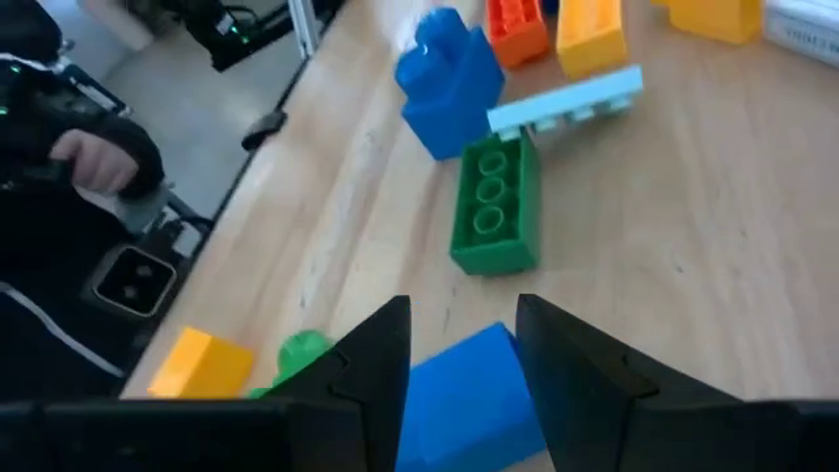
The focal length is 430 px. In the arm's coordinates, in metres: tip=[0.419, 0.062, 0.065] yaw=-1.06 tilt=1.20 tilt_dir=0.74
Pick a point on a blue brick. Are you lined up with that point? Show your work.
Blue brick: at (462, 401)
Going straight down, the gripper lands at: (508, 361)
Error right in the picture ≈ -0.017 m
Error up in the picture ≈ -0.008 m
Picture right, in the arm's axes = (cos(yaw), sin(yaw)) = (cos(-1.06), sin(-1.06)) = (0.489, -0.872)
Picture up, in the arm's axes = (-sin(yaw), cos(yaw)) = (0.872, 0.489)
Move = error right × picture right + error up × picture up = -0.017 × (0.489, -0.872) + (-0.008) × (0.872, 0.489) = (-0.015, 0.011) m
New position = tip + move = (0.419, 0.062) + (-0.015, 0.011) = (0.404, 0.073) m
Length of the move = √((-0.015)² + 0.011²) = 0.019 m
Lined up (within 0.02 m)? 0.019 < 0.02, so yes
